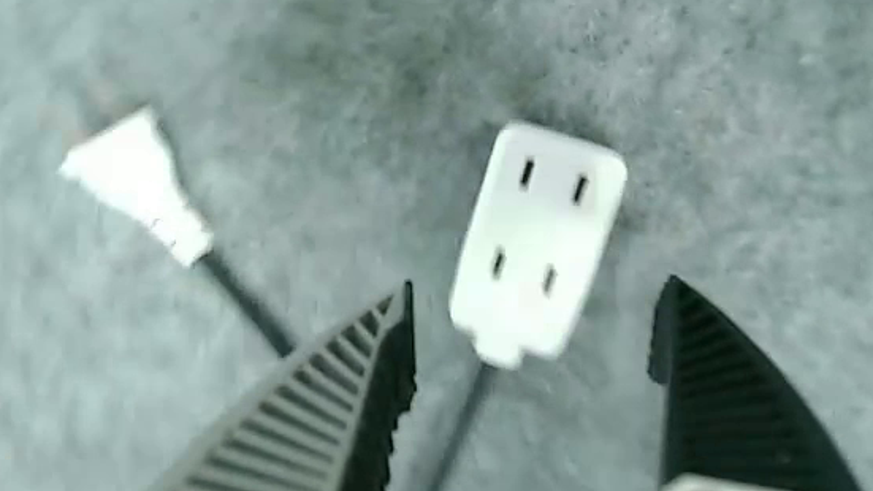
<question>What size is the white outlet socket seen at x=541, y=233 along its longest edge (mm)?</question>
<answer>58</answer>
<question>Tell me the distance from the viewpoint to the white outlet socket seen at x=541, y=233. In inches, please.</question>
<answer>6.3</answer>
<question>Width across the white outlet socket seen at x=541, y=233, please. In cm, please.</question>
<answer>3.0</answer>
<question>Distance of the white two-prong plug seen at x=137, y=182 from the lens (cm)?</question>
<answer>18.7</answer>
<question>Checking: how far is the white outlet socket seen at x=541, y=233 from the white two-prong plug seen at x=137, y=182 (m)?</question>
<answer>0.108</answer>
